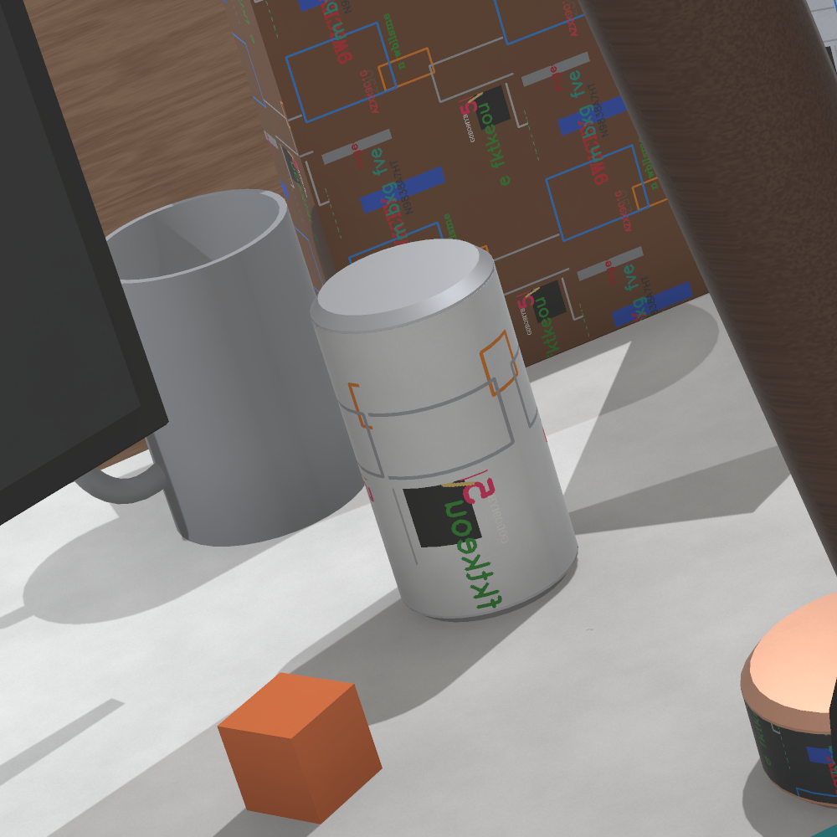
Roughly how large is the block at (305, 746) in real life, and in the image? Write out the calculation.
Physical span ~ 4.7 cm
Edges: (234, 771), (368, 724)
Span in the image = sqrt((368 - 234)**2 + (771 - 724)**2) = 142 px
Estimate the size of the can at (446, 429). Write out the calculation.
Physical span ~ 13.4 cm
Edges: (388, 248), (506, 613)
Span in the image = sqrt((506 - 388)**2 + (613 - 248)**2) = 384 px
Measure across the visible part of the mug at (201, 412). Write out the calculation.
Physical span ~ 13.5 cm
Edges: (150, 211), (235, 545)
Span in the image = sqrt((235 - 150)**2 + (545 - 211)**2) = 345 px
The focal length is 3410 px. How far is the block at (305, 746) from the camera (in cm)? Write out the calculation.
Distance = focal length * physical span / span in the image = 3410 * 4.7 / 142 = 112.9 cm
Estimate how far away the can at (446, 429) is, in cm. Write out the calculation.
Distance = focal length * physical span / span in the image = 3410 * 13.4 / 384 = 119.0 cm
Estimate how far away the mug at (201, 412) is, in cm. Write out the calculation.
Distance = focal length * physical span / span in the image = 3410 * 13.5 / 345 = 133.4 cm
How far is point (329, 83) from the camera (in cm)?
131.5
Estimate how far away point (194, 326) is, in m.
1.266
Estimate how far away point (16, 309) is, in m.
1.156
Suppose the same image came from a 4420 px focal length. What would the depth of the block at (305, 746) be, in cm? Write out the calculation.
Distance = focal length * physical span / span in the image = 4420 * 4.7 / 142 = 146.3 cm
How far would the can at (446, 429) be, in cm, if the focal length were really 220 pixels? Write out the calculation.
Distance = focal length * physical span / span in the image = 220 * 13.4 / 384 = 7.7 cm
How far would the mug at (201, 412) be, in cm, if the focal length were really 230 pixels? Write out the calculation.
Distance = focal length * physical span / span in the image = 230 * 13.5 / 345 = 9.0 cm
